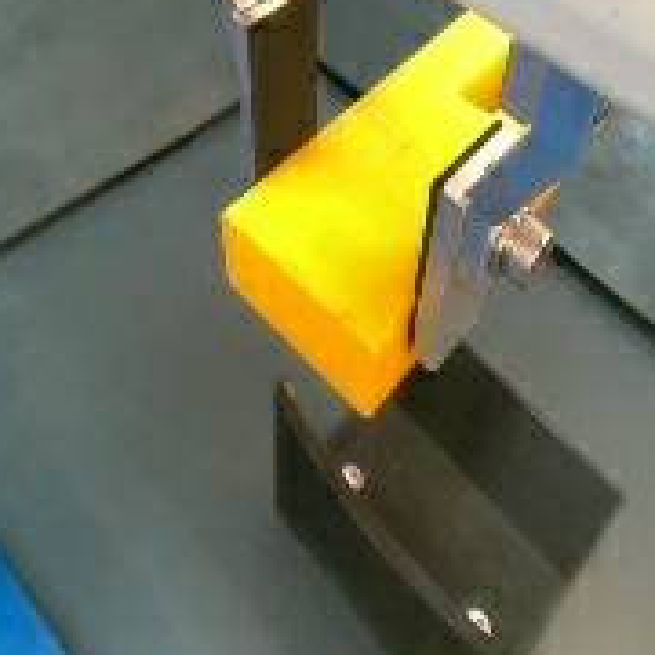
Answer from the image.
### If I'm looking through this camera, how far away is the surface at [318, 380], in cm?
31.8 centimeters.

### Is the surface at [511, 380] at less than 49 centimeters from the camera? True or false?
True.

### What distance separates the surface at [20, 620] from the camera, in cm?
19.4 centimeters.

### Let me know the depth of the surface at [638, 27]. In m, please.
0.062 meters.

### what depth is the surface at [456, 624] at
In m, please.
0.194 meters.

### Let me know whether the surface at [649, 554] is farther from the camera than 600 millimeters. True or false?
False.

